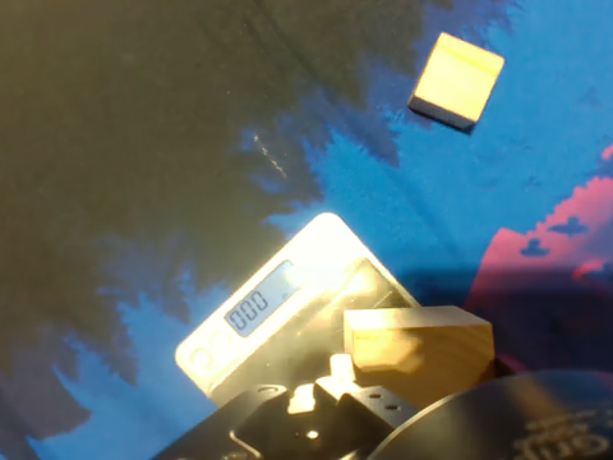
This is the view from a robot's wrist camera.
The distance of point x=72, y=414 from the white strip near x=252, y=313 is about 10.7 centimeters.
Judging by eye, the white strip near x=252, y=313 is 27.9 centimeters from the camera.
The depth at point x=233, y=334 is 28.0 centimeters.
